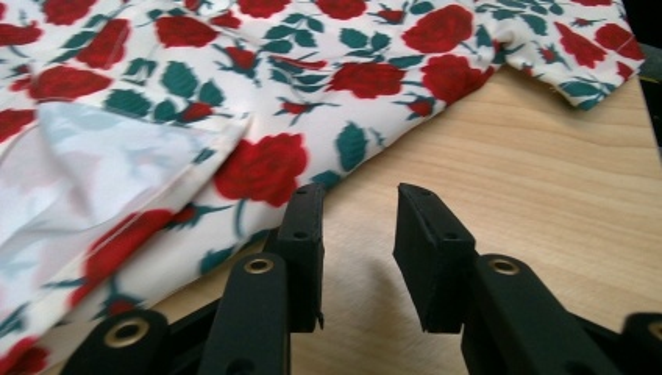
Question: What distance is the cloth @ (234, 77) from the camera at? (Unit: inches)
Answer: 6.3 in

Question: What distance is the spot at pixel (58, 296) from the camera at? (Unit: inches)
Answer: 4.1 in

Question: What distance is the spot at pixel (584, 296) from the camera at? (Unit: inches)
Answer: 4.6 in

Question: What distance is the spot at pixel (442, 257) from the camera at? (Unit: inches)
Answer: 2.7 in

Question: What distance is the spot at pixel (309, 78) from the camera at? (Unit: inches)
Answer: 6.6 in

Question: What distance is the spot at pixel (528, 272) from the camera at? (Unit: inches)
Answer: 2.5 in

